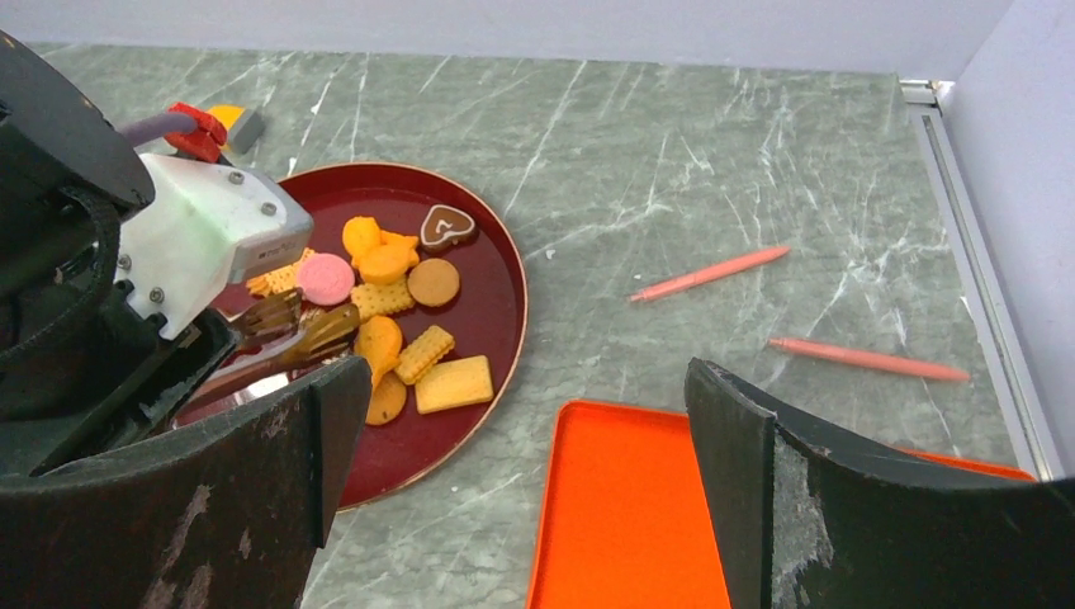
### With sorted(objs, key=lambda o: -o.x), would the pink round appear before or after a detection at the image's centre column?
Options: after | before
after

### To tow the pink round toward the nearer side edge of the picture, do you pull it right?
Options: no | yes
no

